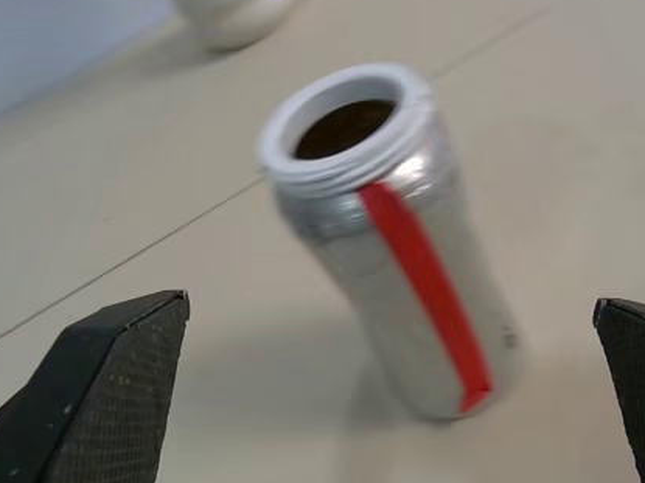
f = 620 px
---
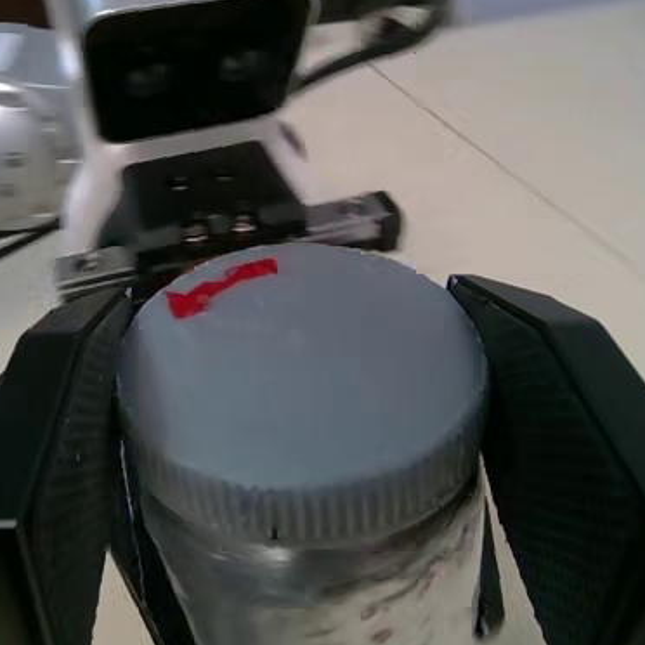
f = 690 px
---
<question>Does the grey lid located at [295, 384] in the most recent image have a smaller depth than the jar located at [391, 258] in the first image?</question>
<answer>yes</answer>
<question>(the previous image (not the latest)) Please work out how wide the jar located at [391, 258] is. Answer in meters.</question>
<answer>approx. 0.042 m</answer>
